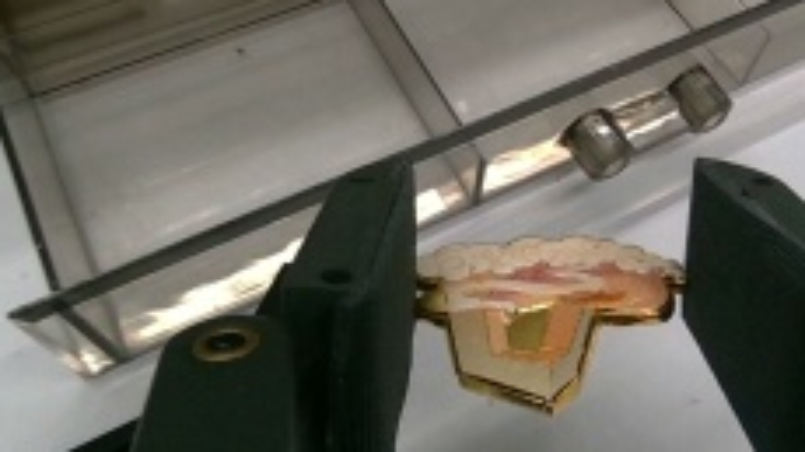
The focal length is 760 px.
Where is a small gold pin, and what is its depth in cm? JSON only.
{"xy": [523, 296], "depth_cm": 9.1}
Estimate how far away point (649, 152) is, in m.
0.17
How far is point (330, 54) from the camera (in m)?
0.17
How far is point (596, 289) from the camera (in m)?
0.09
